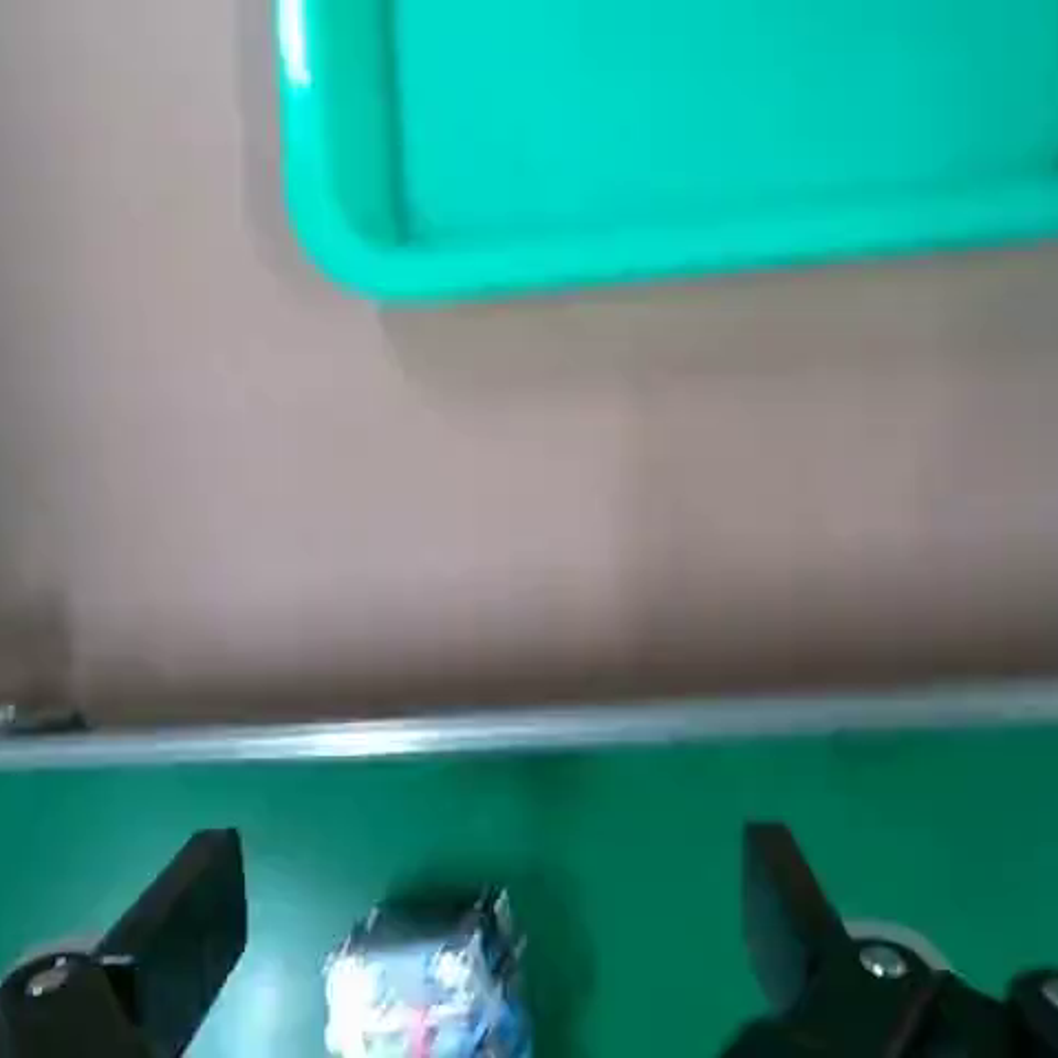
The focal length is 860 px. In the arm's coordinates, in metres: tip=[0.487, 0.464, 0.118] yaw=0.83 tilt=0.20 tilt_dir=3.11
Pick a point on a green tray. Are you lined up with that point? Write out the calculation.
Green tray: at (483, 144)
Where the gripper would land: (535, 773)
Offset right in the image ≈ -0.025 m
Offset up in the image ≈ 0.183 m
Image right, in the arm's axes = (cos(yaw), sin(yaw)) = (cos(0.83), sin(0.83)) = (0.675, 0.738)
Image up, in the arm's axes = (-sin(yaw), cos(yaw)) = (-0.738, 0.675)
Move = offset right × image right + offset up × image up = -0.025 × (0.675, 0.738) + 0.183 × (-0.738, 0.675) = (-0.152, 0.105) m
New position = tip + move = (0.487, 0.464) + (-0.152, 0.105) = (0.335, 0.569) m
Length of the move = √((-0.152)² + 0.105²) = 0.185 m
Lined up (within 0.02 m)? 0.185 ≥ 0.02, so no
